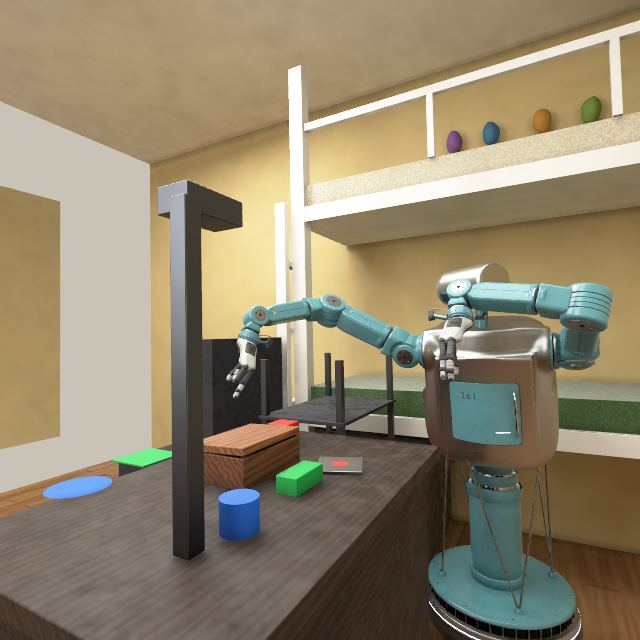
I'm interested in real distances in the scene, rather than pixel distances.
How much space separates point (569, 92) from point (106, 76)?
2.616m

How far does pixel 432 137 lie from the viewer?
1849 millimetres

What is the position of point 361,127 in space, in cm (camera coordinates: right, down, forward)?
(27.4, -127.3, 271.0)

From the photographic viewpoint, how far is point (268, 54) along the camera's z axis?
2.291 m

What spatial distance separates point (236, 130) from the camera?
3128 millimetres

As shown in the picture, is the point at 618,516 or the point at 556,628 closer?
the point at 556,628

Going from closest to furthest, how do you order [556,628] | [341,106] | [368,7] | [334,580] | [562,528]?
[334,580], [556,628], [368,7], [562,528], [341,106]

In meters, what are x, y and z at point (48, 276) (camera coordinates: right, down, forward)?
(-3.055, -0.490, 4.611)

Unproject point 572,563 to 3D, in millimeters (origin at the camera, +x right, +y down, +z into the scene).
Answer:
(1173, 1132, 1904)

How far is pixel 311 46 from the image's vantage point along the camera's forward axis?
2.235 m

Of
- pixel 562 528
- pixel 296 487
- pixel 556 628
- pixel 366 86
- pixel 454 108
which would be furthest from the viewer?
pixel 366 86

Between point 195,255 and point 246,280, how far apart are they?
2.626 meters

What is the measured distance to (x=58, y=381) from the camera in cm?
466.4

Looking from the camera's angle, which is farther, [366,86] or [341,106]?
[341,106]

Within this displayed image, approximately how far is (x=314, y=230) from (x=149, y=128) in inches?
67.78

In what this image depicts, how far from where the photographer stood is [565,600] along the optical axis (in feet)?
4.069

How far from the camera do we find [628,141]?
151.6 cm

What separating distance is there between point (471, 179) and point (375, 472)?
139.1 cm

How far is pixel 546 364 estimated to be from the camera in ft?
3.813

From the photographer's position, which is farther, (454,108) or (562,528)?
(454,108)

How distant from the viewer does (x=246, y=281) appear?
10.312ft

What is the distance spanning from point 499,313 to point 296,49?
6.040 feet

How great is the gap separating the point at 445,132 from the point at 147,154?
2479 millimetres
